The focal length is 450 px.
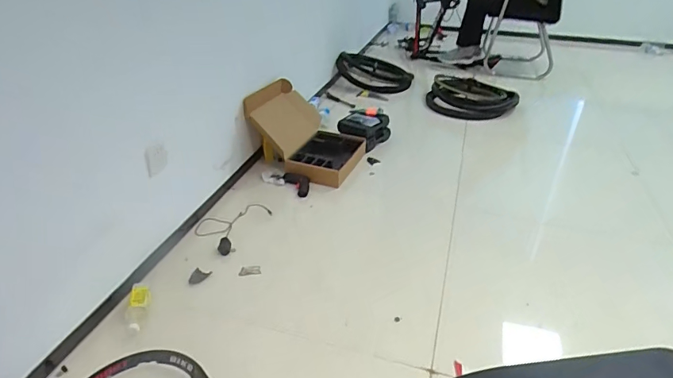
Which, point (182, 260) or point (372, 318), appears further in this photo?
point (182, 260)

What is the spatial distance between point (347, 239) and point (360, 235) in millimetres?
60

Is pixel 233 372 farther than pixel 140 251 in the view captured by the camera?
No

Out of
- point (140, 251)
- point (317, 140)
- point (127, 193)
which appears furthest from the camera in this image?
point (317, 140)

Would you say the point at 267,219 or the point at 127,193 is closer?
the point at 127,193

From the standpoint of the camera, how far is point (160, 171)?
56.31 inches

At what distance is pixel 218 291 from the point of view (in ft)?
4.639

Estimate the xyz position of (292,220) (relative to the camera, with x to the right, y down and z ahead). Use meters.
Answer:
(-0.175, 0.125, 1.782)

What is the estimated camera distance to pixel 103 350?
118.7cm

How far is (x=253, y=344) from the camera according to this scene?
49.90 inches

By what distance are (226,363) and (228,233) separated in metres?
0.569

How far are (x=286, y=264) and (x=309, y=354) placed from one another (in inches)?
15.09

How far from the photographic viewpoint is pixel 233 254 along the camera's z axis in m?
1.552

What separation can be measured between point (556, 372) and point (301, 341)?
3.202 feet

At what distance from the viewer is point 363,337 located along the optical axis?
1.286 meters

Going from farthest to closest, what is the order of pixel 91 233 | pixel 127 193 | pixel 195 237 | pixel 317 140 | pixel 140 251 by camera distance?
pixel 317 140 > pixel 195 237 > pixel 140 251 > pixel 127 193 > pixel 91 233

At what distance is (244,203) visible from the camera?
1809 mm

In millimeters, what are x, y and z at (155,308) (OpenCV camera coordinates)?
(-535, 354, 1326)

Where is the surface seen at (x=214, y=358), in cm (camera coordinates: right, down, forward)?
(-32.5, 45.2, 119.6)

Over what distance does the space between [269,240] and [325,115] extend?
3.573 feet

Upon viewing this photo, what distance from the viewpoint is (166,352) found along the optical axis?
1.083 metres

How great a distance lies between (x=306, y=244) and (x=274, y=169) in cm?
50.8

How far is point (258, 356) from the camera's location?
1.231 metres
